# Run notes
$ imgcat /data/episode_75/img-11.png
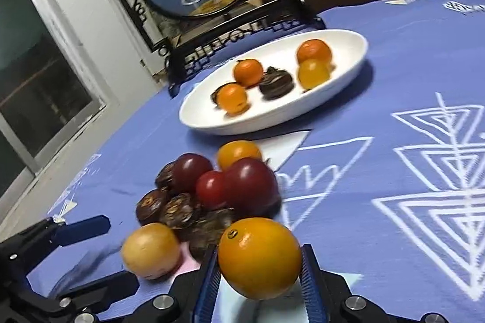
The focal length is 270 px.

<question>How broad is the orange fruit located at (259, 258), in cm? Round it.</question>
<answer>4</answer>
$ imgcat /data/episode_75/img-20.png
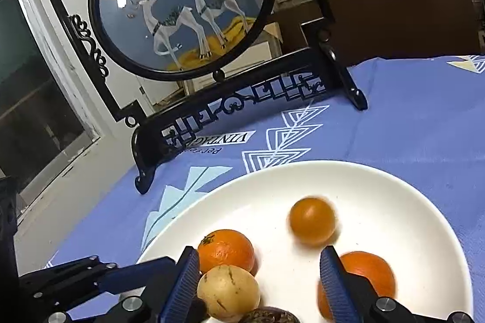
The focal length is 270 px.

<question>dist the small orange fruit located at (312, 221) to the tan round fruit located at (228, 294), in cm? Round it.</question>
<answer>7</answer>
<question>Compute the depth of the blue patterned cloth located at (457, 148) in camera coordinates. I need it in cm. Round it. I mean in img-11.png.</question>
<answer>15</answer>
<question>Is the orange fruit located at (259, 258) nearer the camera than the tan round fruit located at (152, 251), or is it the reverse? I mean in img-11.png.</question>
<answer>orange fruit</answer>
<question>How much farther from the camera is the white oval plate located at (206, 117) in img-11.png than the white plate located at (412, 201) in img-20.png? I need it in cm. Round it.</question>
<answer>19</answer>
